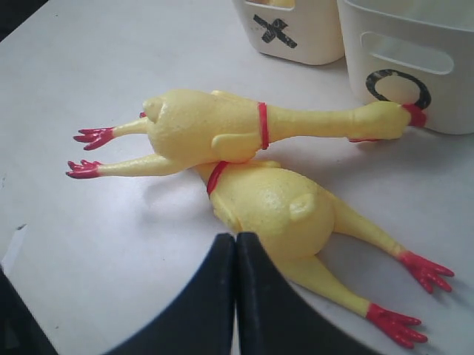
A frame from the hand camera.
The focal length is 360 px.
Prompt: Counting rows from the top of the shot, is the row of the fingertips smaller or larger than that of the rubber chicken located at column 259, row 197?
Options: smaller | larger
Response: larger

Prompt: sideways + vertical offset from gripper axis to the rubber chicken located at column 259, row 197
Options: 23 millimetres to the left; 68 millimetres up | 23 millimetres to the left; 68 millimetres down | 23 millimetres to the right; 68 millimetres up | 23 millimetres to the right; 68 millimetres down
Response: 23 millimetres to the right; 68 millimetres down

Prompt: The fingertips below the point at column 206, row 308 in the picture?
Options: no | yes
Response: no

